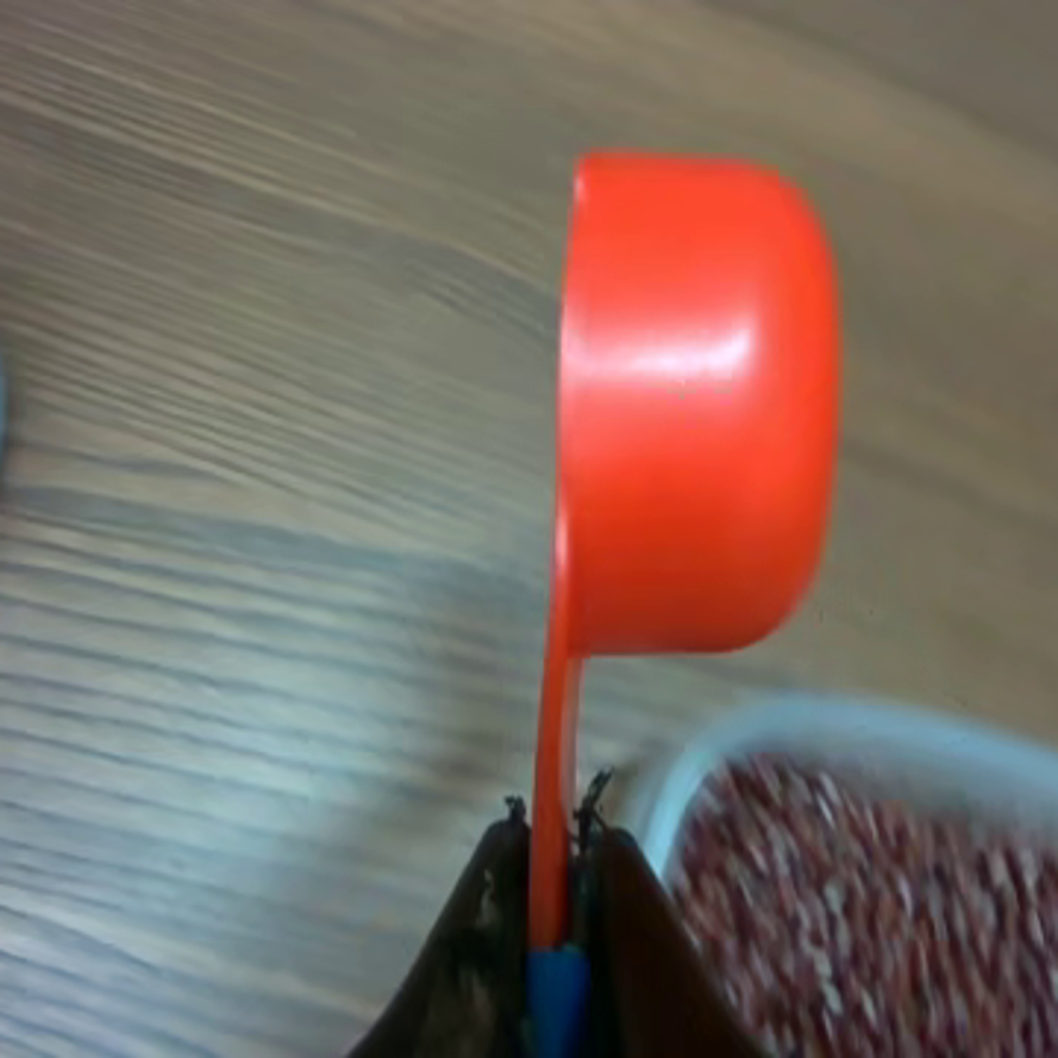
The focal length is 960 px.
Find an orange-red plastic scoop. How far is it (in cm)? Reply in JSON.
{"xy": [697, 357], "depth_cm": 9.3}
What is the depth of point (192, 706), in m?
0.258
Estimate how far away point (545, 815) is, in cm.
8.4
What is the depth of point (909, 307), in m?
0.352
